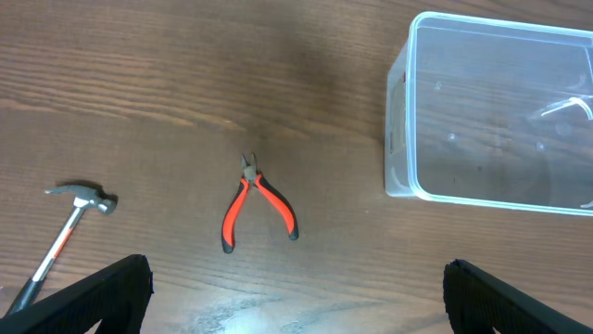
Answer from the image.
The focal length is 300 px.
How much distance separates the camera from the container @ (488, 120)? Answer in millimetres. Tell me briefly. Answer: Close to 385mm.
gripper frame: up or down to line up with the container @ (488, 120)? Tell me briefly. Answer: You'd move down.
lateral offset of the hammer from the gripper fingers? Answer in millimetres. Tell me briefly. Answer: Should be 220mm to the left.
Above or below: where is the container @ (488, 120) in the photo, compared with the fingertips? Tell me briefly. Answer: The container @ (488, 120) appears above the fingertips in the photo.
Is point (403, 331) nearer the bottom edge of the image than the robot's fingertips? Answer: Yes.
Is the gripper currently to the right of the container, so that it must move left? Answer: No.
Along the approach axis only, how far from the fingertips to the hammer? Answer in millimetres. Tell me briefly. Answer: I'd say 196mm.
